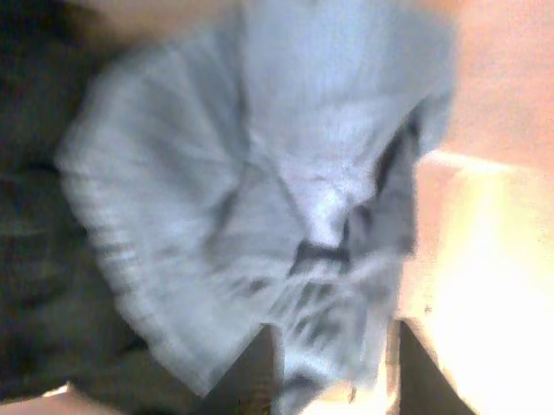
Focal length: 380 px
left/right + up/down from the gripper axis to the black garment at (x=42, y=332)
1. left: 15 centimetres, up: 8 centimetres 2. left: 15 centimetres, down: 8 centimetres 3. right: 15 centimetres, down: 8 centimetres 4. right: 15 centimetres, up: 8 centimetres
2.

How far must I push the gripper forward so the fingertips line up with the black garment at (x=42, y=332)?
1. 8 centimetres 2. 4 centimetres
1.

